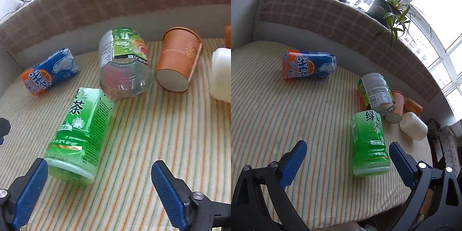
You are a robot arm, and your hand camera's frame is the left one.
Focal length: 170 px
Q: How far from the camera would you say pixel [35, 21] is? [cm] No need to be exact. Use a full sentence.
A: Along the camera's viewing axis, pixel [35, 21] is 40 cm out.
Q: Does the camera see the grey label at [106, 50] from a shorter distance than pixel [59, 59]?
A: yep
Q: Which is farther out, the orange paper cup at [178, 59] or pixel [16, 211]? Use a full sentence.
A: In this photo, of the orange paper cup at [178, 59] and pixel [16, 211], the more distant one is the orange paper cup at [178, 59].
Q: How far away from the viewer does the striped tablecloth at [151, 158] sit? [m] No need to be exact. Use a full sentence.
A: The z-distance from the camera to the striped tablecloth at [151, 158] is 0.20 m.
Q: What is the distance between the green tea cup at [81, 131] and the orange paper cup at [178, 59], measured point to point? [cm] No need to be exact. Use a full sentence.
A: In the real scene, the green tea cup at [81, 131] and the orange paper cup at [178, 59] are separated by 16 cm, point to point.
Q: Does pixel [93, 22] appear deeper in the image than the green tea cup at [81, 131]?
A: yep
